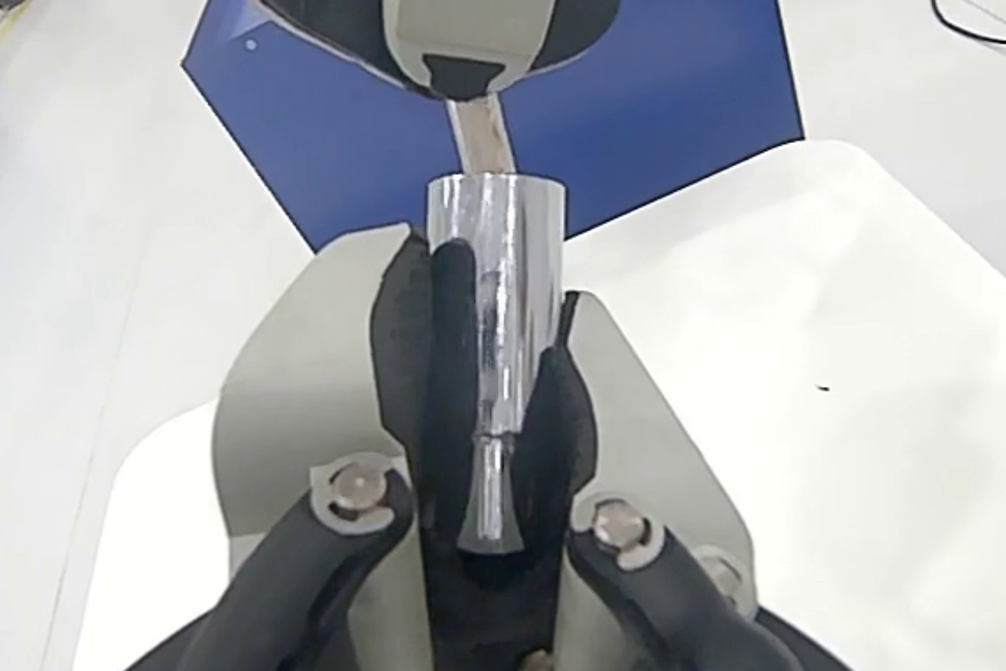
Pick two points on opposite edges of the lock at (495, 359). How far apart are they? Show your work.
True size ~ 5.0 cm
Opposite edges: (495, 169), (495, 553)
Apparent size = 553 - 169 = 384 px
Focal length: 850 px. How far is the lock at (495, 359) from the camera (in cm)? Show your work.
Distance from the camera = focal length * true size / apparent size = 850 * 5.0 / 384 = 11.1 cm
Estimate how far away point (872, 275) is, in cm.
49.5
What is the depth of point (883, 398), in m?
0.435
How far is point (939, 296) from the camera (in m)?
0.466
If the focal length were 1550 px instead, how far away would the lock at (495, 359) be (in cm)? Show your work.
Distance from the camera = focal length * true size / apparent size = 1550 * 5.0 / 384 = 20.2 cm
